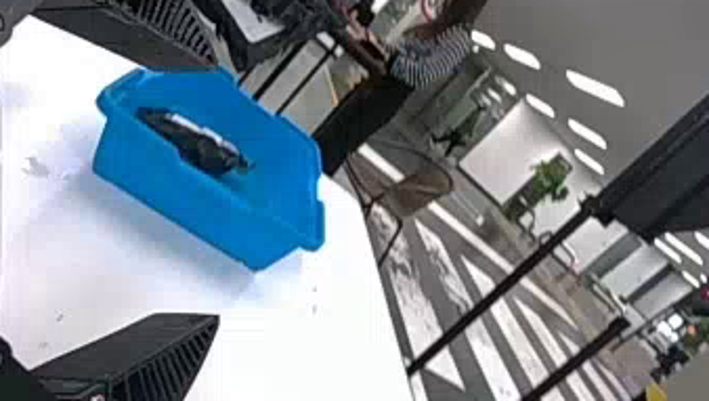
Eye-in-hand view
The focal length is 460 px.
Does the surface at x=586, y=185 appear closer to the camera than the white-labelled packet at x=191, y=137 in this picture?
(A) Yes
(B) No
B
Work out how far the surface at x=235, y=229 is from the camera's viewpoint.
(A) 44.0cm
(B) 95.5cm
A
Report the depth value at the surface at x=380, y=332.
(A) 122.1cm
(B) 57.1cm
B
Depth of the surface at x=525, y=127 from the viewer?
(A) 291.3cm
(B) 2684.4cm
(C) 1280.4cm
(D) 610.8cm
D
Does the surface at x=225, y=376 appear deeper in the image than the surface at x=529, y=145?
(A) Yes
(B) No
B
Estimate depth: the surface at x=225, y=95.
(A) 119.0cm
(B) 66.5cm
B
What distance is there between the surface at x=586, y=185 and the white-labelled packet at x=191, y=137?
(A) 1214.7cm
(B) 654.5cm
B
